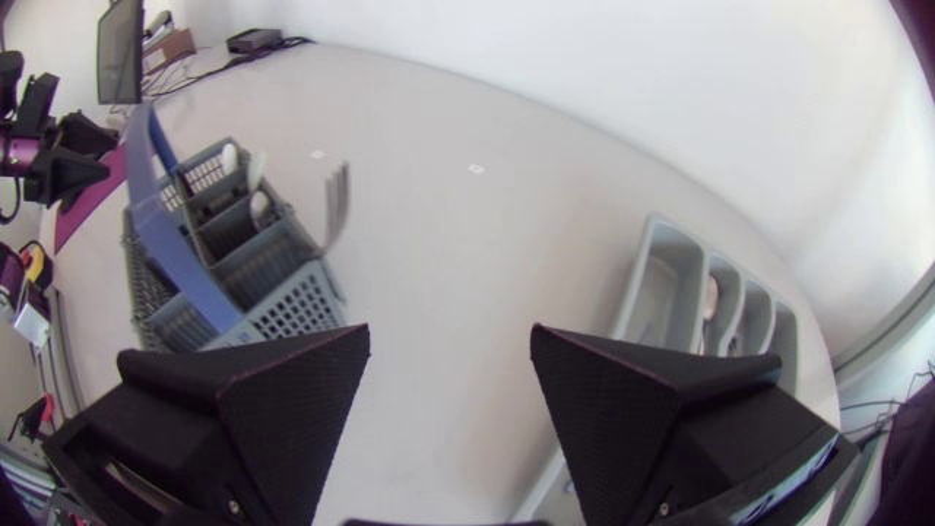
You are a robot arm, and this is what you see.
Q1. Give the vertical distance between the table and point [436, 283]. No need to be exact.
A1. 0 centimeters

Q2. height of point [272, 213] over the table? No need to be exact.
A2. 11 centimeters

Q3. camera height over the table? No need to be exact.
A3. 28 centimeters

